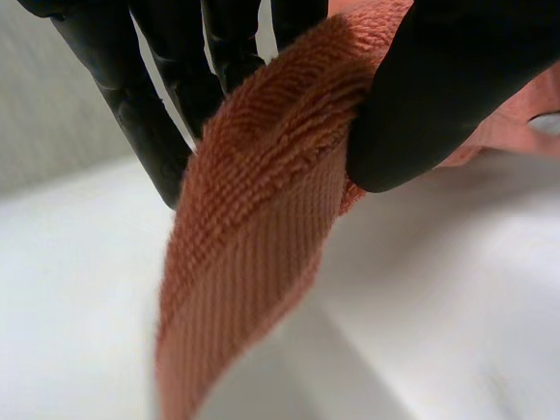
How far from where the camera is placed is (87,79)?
0.64m

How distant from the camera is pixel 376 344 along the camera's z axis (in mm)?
271

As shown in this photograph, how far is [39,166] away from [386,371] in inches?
25.98

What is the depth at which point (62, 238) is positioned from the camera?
16.88 inches

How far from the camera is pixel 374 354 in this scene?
0.27m

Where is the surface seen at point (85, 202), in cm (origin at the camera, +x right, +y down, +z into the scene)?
(-26.3, -1.1, 51.3)

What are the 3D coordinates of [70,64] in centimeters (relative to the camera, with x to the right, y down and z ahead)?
(-34.5, -24.1, 62.2)

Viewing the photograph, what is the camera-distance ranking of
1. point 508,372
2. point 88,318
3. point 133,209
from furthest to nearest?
1. point 133,209
2. point 88,318
3. point 508,372

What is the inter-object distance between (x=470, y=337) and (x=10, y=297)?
395 mm

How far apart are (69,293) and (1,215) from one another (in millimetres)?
311

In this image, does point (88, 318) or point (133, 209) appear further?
point (133, 209)

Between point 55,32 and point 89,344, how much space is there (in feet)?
1.75

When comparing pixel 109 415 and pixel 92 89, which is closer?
pixel 109 415

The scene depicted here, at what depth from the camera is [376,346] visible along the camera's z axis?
0.884 ft

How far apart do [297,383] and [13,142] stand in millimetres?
634

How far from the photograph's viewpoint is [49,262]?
1.290ft

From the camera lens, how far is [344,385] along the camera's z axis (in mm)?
251

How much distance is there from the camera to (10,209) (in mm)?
586

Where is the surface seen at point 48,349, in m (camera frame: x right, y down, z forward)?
(-0.184, 0.111, 0.304)

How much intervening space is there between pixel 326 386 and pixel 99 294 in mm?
219

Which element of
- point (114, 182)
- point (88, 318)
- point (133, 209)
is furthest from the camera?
point (114, 182)

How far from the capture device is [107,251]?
1.302ft

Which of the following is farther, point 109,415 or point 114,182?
point 114,182
